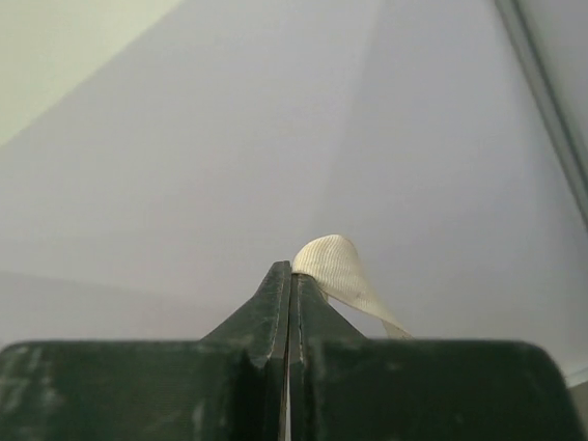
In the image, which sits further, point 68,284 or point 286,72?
point 68,284

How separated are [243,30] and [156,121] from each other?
0.668 ft

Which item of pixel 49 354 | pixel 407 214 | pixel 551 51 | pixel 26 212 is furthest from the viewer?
pixel 26 212

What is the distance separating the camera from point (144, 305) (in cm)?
80.2

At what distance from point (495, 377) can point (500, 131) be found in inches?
27.39

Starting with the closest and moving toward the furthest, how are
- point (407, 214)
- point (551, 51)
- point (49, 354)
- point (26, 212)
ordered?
point (49, 354) < point (551, 51) < point (407, 214) < point (26, 212)

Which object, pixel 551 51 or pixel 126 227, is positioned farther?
pixel 126 227

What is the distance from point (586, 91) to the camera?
1.781 feet

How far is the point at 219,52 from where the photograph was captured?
0.63 metres

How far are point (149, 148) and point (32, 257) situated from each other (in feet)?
1.11

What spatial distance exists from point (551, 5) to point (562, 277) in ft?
1.48

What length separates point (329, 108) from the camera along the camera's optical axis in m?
0.65

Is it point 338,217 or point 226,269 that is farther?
point 226,269

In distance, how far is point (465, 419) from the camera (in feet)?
0.10

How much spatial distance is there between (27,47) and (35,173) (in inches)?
10.80

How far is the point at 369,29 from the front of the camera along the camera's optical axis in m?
0.60

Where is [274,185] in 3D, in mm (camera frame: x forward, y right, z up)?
(695, -33, 60)

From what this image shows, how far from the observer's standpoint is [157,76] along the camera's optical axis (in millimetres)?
647

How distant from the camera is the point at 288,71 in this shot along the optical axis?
0.63 meters

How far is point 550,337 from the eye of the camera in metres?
0.76

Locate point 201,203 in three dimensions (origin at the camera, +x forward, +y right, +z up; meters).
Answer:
(0.717, -0.162, 0.029)

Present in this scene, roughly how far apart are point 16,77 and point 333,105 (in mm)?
654

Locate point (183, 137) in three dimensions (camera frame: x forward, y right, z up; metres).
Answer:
(0.678, -0.184, 0.138)
